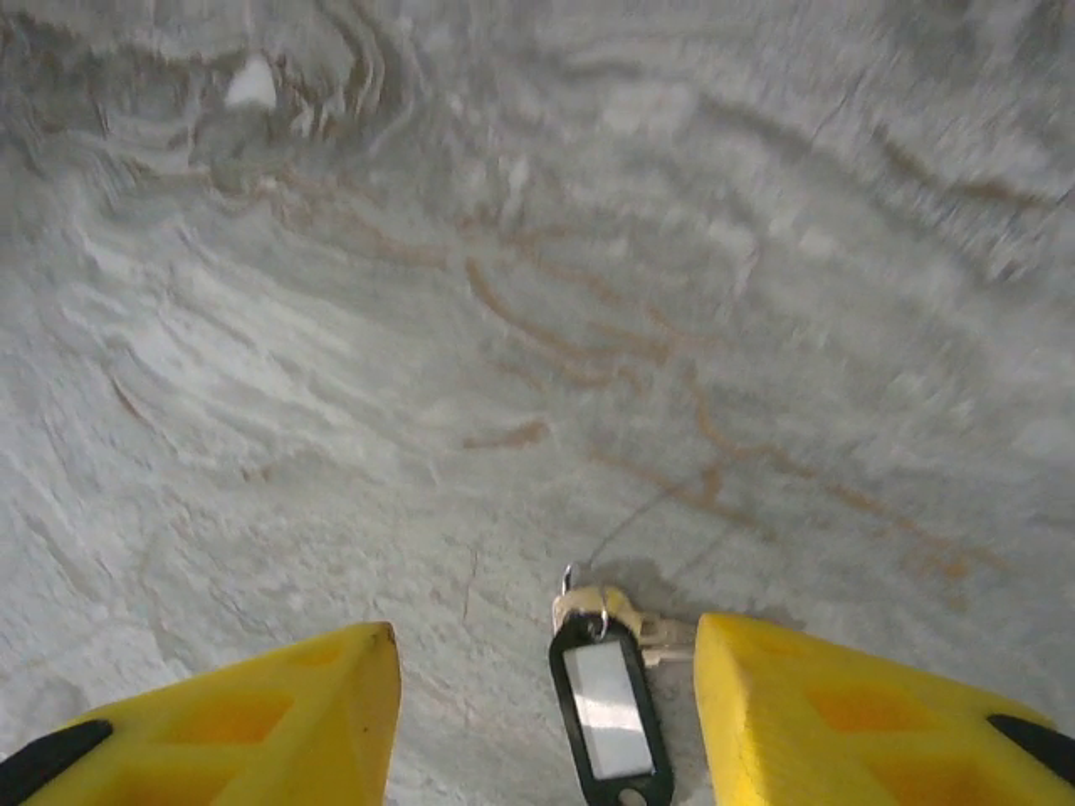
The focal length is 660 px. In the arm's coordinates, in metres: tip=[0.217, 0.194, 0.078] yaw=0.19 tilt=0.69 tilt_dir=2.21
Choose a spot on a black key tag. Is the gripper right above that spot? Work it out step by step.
Black key tag: at (595, 655)
Spot straight below the gripper: (642, 597)
Gap right in the image ≈ -0.011 m
Gap up in the image ≈ -0.013 m
Image right, in the arm's axes = (cos(yaw), sin(yaw)) = (cos(0.19), sin(0.19)) = (0.982, 0.189)
Image up, in the arm's axes = (-sin(yaw), cos(yaw)) = (-0.189, 0.982)
Move = gap right * image right + gap up * image up = -0.011 * (0.982, 0.189) + (-0.013) * (-0.189, 0.982) = (-0.008, -0.015) m
Target = tip + move = (0.217, 0.194) + (-0.008, -0.015) = (0.209, 0.179) m
Length of the move = sqrt((-0.008)^2 + (-0.015)^2) = 0.017 m
Lined up (within 0.02 m)? 0.017 < 0.02, so yes
